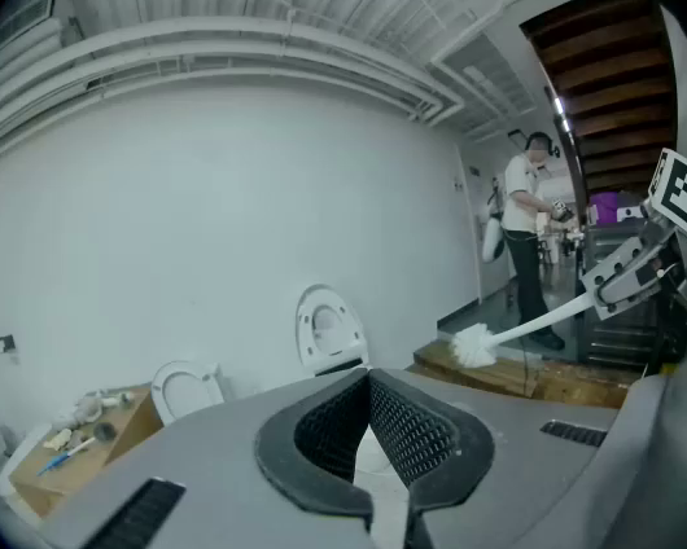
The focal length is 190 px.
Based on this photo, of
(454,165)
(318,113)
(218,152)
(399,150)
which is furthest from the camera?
(454,165)

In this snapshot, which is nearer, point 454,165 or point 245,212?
point 245,212

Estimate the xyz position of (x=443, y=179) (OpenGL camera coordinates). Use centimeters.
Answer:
(107.2, 104.7, -183.1)

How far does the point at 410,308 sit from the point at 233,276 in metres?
1.397

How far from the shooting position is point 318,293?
1232 millimetres

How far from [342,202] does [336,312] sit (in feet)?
2.566

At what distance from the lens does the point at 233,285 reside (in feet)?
3.600

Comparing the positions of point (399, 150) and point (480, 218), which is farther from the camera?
point (480, 218)

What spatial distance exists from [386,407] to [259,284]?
120.0 centimetres

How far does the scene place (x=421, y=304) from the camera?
5.662ft

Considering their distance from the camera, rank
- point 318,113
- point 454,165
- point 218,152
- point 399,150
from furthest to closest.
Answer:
point 454,165 > point 399,150 > point 318,113 > point 218,152

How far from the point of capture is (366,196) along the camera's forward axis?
4.780ft

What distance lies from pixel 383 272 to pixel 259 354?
1061mm

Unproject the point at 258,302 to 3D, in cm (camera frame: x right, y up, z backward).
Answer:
(-51.9, -16.9, -115.7)

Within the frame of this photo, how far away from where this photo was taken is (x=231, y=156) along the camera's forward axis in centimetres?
105.0

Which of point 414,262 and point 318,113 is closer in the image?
point 318,113

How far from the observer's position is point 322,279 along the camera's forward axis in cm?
132.7

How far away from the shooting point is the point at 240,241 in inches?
43.54

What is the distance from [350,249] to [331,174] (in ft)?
1.869

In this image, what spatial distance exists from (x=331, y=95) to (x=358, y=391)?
1.954 metres

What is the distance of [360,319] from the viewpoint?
1462 millimetres

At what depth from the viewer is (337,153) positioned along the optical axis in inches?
52.90

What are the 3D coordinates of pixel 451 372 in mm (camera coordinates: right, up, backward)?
(823, -769, -1285)
